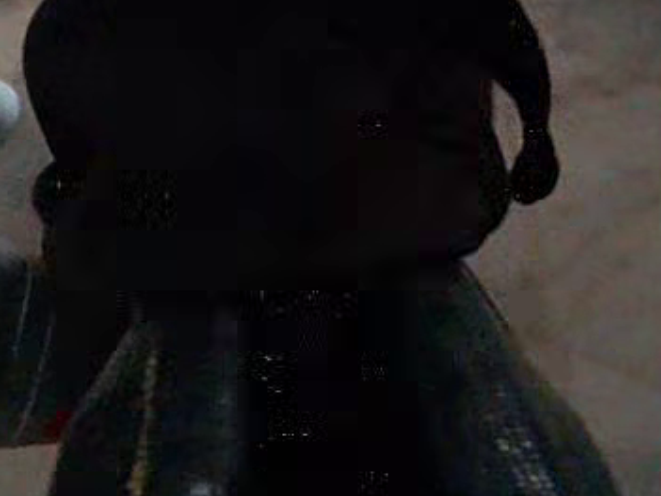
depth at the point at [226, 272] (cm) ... 7
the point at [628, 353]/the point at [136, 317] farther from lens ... point at [628, 353]
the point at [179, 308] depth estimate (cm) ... 7
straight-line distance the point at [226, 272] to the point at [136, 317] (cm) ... 1
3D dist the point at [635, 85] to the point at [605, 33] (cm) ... 6
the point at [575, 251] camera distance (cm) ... 74
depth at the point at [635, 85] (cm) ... 76
